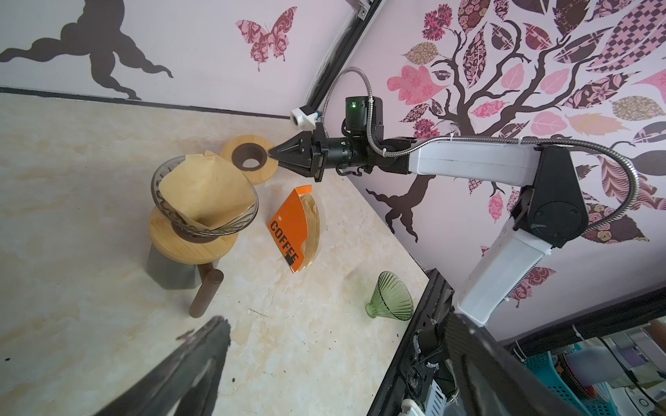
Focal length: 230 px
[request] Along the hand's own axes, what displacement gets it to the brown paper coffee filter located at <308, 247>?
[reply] left: 2.0 in; down: 7.7 in; forward: 12.0 in
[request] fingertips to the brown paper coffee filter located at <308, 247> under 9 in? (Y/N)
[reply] N
